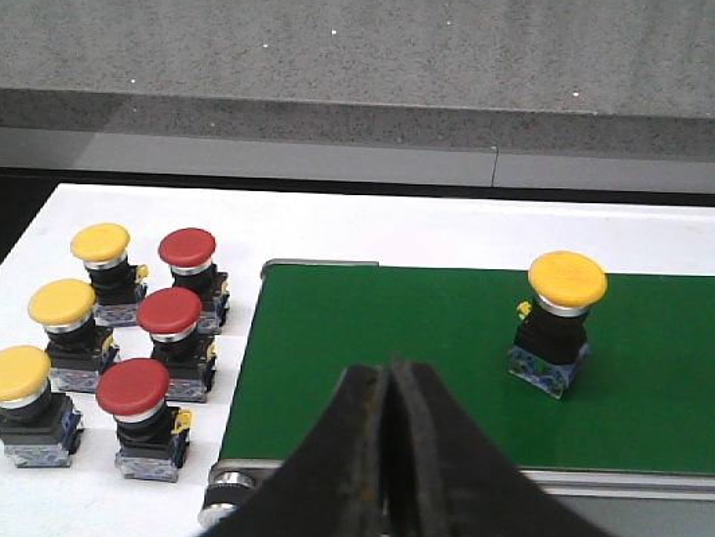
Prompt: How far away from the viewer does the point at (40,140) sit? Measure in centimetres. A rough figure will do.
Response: 62 centimetres.

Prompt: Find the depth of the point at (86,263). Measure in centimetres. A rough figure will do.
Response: 46 centimetres.

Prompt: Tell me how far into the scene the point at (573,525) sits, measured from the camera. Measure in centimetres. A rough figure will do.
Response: 7 centimetres.

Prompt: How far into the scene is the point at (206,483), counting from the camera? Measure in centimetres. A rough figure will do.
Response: 40 centimetres.

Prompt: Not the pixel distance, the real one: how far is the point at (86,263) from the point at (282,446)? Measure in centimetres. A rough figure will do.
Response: 21 centimetres.

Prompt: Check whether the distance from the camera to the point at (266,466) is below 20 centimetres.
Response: No.

